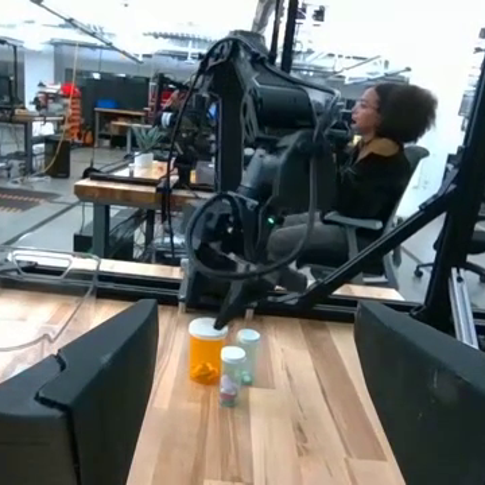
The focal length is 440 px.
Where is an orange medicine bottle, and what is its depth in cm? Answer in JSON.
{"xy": [205, 337], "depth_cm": 50.2}
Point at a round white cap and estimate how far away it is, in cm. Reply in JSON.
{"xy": [247, 336], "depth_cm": 51.0}
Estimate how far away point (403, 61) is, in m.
4.437
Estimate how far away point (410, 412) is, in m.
0.082
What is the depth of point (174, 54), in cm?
449.4
